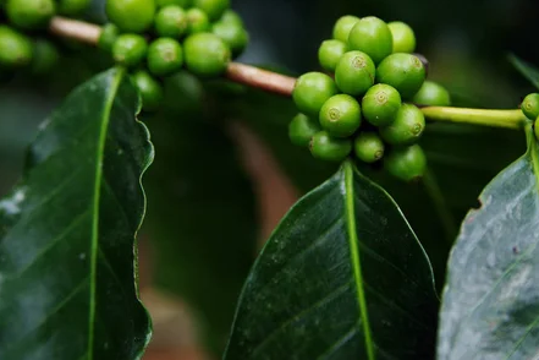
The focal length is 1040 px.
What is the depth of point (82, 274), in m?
0.259
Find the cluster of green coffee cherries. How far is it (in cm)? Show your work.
Pixel: (367, 98)
Edge pixels: (367, 17), (367, 163)
Span in the image = 163 − 17 = 146 px
Actual span ≈ 3.7 cm
Distance = focal length × actual span / span in the image = 1040 × 3.7 / 146 = 26.4 cm
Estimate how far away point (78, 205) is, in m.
0.267
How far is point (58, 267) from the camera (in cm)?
26.3
